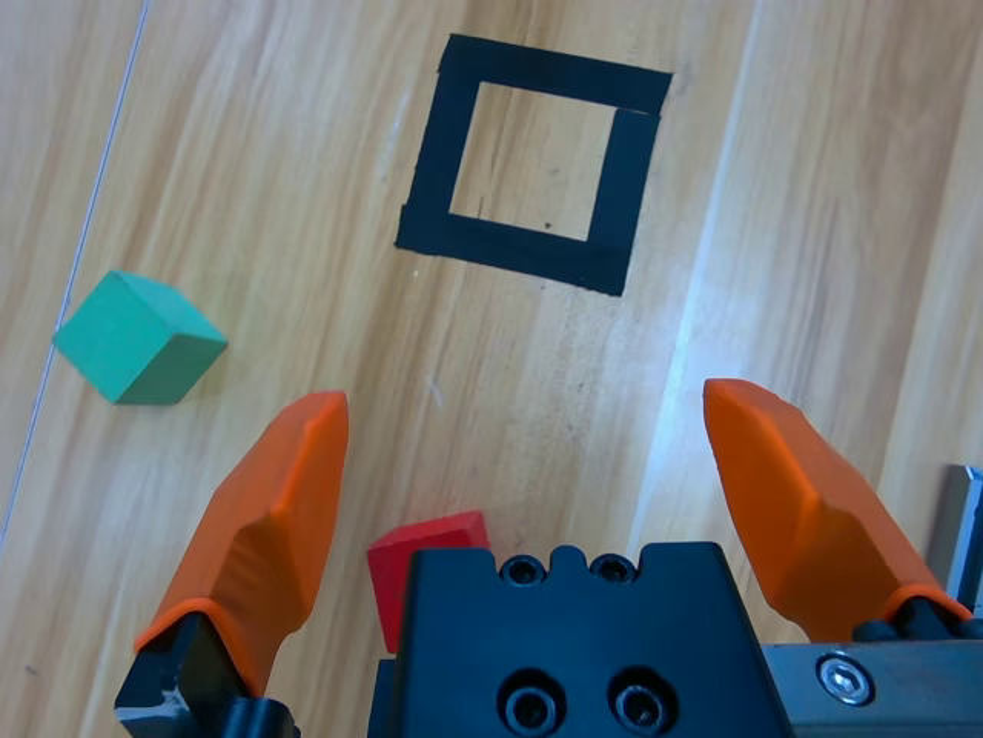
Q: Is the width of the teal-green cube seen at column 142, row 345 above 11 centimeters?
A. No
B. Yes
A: A
